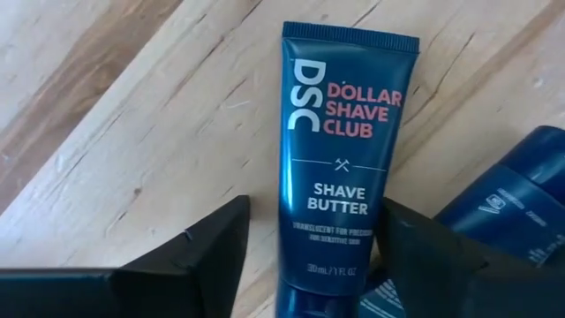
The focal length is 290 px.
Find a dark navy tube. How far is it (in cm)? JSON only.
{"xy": [348, 65], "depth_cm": 7.9}
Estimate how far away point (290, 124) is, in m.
0.083
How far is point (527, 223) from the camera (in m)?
0.086
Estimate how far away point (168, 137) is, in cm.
9.9
